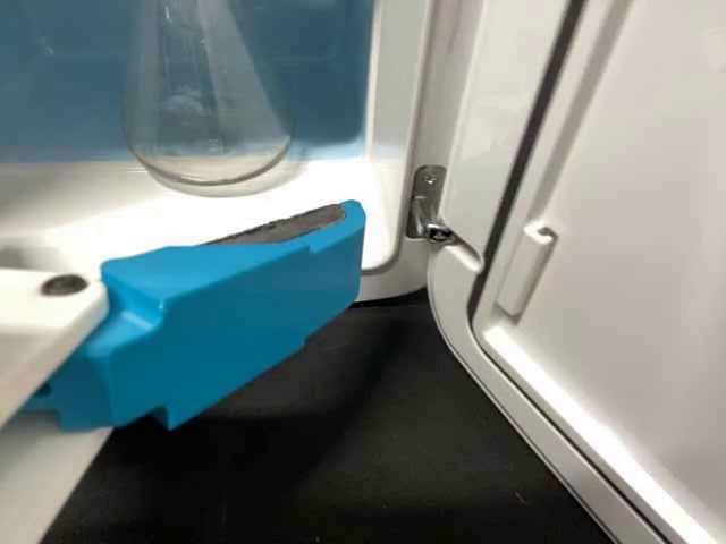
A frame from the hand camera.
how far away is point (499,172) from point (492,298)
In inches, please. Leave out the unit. 1.8
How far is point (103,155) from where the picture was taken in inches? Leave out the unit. 10.3
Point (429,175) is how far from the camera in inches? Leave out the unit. 7.4
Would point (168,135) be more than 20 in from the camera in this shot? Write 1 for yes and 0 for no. 0
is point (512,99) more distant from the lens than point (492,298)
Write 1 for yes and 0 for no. 0
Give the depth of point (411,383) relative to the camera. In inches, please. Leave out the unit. 8.2
